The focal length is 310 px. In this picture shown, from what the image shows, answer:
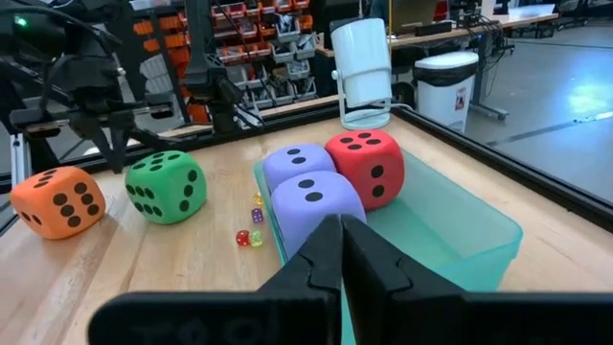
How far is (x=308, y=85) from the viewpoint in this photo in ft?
7.455

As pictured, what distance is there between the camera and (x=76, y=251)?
0.407 metres

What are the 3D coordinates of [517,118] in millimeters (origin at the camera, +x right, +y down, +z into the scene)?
(1713, -464, 2535)

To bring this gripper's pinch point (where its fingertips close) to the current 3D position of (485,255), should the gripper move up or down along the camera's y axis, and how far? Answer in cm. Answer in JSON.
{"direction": "down", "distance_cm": 4.1}

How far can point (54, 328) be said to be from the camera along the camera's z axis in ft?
0.996

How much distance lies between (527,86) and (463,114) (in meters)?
1.446

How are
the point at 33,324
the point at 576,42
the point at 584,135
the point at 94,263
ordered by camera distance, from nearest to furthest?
the point at 33,324 → the point at 94,263 → the point at 584,135 → the point at 576,42

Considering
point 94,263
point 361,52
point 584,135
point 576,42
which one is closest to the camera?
point 94,263

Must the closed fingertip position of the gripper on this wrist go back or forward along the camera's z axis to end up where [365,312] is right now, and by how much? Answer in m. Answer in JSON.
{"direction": "back", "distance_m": 0.035}

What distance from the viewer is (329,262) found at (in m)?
0.070

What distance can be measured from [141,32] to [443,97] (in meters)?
2.309

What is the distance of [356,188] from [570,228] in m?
0.224

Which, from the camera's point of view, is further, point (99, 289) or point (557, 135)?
point (557, 135)

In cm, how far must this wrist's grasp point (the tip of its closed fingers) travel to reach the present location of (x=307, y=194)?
19.3

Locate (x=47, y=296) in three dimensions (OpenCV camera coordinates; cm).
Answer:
(-28.8, 13.4, 34.2)

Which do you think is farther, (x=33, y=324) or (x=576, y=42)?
(x=576, y=42)

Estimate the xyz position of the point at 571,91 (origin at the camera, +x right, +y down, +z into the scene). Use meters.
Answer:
(2.428, -0.772, 2.858)

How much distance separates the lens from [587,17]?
481.9 centimetres

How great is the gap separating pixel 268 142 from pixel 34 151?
1.431ft

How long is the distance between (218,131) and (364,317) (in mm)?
651

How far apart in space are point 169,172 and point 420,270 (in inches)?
15.44

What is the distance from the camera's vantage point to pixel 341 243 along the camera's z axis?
8.2 cm

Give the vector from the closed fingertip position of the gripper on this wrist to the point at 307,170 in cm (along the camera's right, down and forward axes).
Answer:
(-1.1, -2.4, 23.6)

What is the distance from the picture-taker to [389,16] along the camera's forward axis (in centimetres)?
209.9

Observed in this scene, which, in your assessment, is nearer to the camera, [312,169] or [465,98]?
[312,169]

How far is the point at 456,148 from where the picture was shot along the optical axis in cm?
50.8

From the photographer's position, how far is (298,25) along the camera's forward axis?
6.752 ft
